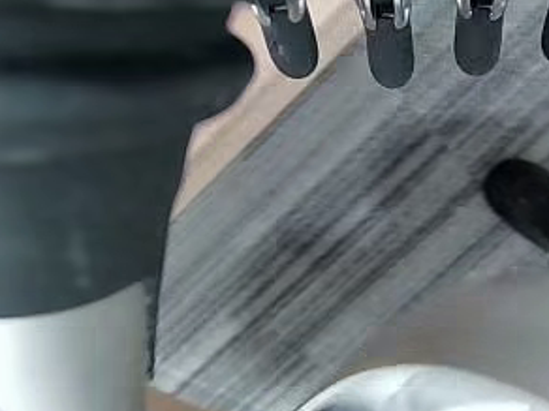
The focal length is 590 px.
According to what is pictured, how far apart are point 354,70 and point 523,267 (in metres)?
0.261

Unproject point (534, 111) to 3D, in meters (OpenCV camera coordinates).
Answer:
(0.246, -0.089, 0.529)

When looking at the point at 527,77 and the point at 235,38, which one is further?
the point at 527,77

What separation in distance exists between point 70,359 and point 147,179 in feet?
0.079

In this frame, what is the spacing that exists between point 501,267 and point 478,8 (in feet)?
1.379

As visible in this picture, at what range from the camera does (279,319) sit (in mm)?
631

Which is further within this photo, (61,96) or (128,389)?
(128,389)

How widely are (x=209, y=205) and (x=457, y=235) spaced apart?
0.897 ft

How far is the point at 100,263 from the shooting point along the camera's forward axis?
0.068m

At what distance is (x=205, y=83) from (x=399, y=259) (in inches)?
21.16

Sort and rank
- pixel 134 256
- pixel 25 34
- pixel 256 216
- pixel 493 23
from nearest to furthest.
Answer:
pixel 25 34 → pixel 134 256 → pixel 493 23 → pixel 256 216

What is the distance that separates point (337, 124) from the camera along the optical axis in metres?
0.610

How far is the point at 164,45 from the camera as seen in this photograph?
0.058 metres

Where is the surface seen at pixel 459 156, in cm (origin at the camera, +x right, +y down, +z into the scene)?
(18.1, -4.8, 55.7)

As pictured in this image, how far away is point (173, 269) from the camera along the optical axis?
68.7 centimetres

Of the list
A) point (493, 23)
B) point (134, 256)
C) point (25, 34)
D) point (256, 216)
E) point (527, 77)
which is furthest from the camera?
point (256, 216)

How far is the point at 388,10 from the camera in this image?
0.506ft

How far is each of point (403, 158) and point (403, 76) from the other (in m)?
0.408

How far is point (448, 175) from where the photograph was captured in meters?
0.561

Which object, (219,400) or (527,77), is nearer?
(527,77)

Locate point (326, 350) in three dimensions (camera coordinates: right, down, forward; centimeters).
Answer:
(5.4, 15.0, 61.0)

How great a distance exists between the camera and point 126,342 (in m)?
0.079

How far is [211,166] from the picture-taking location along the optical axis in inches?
25.32
